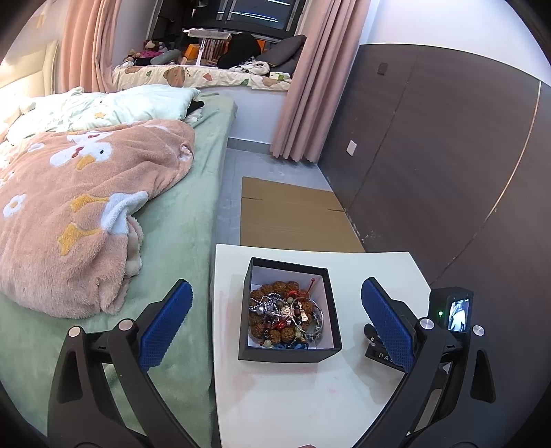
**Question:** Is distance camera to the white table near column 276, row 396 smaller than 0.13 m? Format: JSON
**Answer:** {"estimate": false}

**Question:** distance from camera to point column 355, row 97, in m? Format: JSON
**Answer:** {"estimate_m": 1.314}

